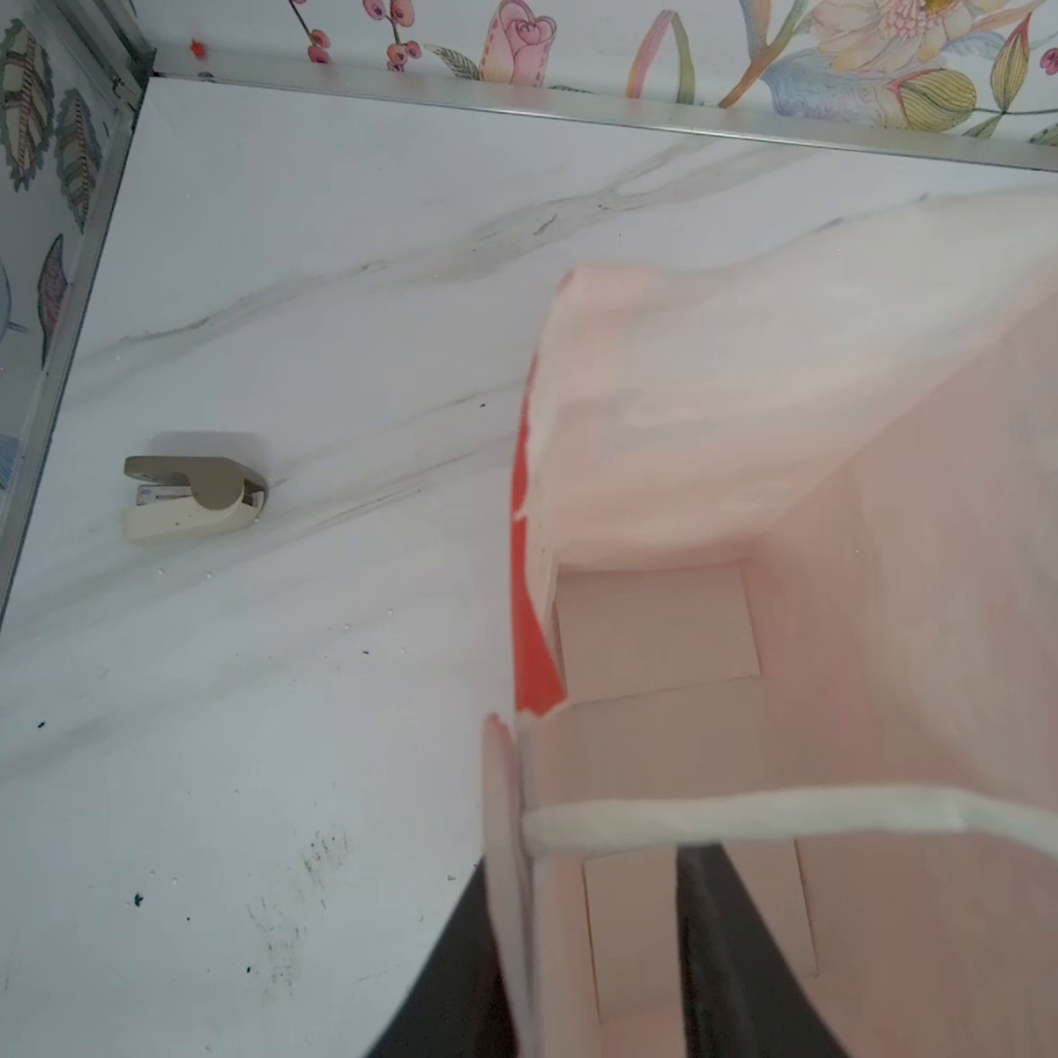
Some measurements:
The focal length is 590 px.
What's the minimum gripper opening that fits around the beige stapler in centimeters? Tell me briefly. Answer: The physical width of the beige stapler comes out to 3.8 centimeters.
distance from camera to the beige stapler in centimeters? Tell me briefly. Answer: Seen from the camera, the beige stapler lies at a depth of 30.6 centimeters.
